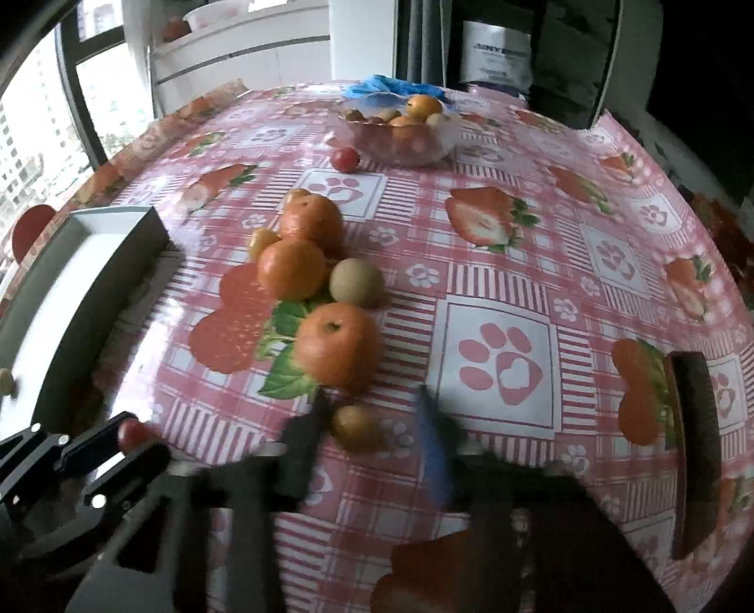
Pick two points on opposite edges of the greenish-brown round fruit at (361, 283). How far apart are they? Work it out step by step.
Real size ≈ 2.9 cm
Endpoints: (330, 276), (386, 290)
Size in pixels = √((386 - 330)² + (290 - 276)²) = 58 px
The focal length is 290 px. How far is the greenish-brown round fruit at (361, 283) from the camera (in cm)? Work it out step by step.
Depth = focal length × real size / size in pixels = 290 × 2.9 / 58 = 14.5 cm
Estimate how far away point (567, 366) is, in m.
0.134
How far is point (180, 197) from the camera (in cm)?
22.8
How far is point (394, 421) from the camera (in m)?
0.123
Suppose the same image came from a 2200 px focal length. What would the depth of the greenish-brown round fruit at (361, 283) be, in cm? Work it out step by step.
Depth = focal length × real size / size in pixels = 2200 × 2.9 / 58 = 110.0 cm
